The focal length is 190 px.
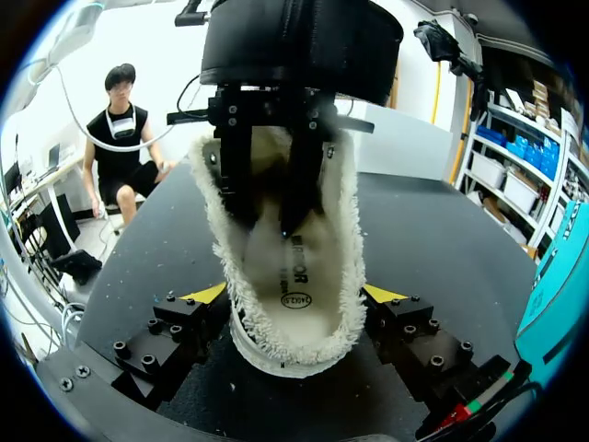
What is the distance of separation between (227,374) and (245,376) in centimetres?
1.0

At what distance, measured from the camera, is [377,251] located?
17.7cm

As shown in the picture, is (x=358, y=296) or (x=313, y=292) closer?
(x=358, y=296)

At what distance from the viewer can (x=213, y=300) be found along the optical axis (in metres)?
0.082

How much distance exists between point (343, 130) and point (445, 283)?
16.7 centimetres

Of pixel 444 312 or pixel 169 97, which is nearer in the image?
pixel 444 312

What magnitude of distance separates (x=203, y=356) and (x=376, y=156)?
16.02 inches

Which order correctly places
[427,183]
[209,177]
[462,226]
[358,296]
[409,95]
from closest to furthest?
[358,296]
[209,177]
[462,226]
[427,183]
[409,95]

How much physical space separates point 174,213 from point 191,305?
0.580ft

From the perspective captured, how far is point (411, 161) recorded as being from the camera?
0.378m

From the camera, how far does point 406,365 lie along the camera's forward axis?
0.048 metres

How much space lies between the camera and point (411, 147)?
358mm

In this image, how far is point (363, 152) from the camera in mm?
351

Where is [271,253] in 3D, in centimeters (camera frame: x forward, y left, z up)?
(13.6, 1.7, -2.5)

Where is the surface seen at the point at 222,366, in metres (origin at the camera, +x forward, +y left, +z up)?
(0.083, 0.042, -0.085)

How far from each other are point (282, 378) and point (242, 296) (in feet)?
0.187

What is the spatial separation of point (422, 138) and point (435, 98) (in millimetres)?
1194

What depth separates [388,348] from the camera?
6.4 cm

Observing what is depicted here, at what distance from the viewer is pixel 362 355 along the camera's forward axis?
0.093 meters

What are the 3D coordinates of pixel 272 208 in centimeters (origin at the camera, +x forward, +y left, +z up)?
(16.1, 1.8, 0.8)

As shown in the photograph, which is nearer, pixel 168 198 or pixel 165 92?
pixel 168 198

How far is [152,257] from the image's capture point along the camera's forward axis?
0.144 meters

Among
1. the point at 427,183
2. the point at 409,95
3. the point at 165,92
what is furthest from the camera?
the point at 409,95
